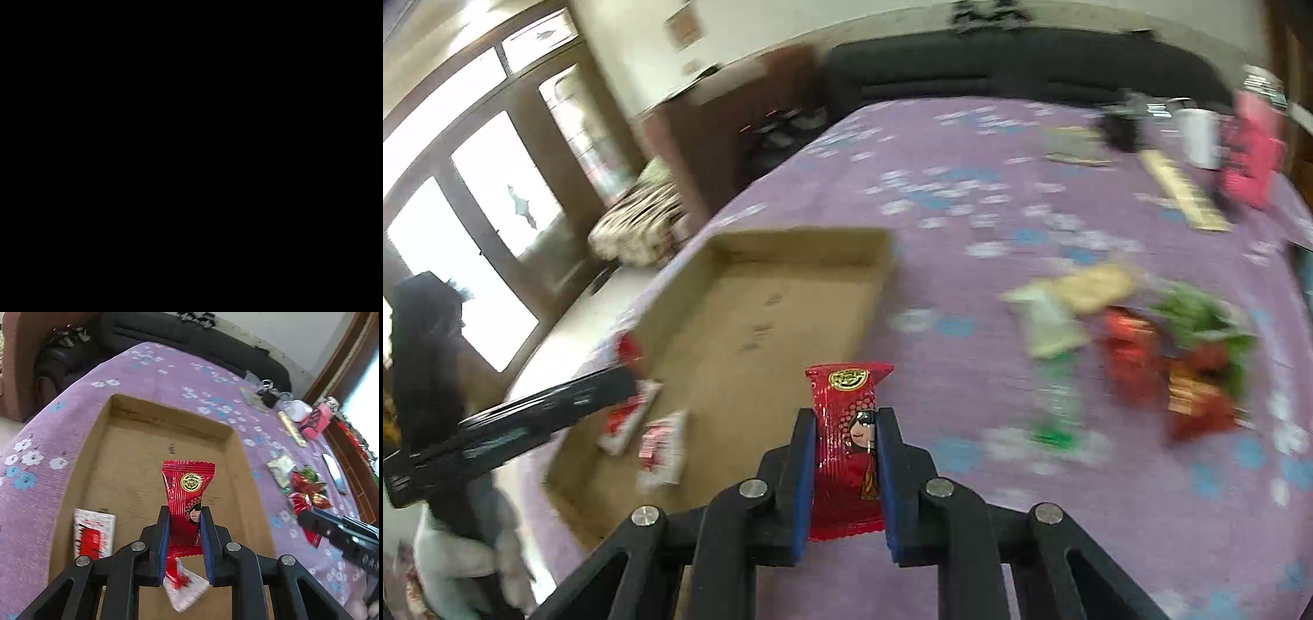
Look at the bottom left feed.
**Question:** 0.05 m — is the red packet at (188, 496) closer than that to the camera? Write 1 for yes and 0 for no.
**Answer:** 0

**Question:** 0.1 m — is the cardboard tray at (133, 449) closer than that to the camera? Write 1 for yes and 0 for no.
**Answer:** 0

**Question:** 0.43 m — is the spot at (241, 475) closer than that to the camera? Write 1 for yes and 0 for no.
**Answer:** 1

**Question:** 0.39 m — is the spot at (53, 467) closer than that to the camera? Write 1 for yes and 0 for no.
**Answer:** 1

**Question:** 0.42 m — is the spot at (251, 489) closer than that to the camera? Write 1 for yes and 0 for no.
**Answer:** 1

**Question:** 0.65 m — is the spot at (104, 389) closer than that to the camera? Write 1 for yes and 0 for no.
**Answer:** 1

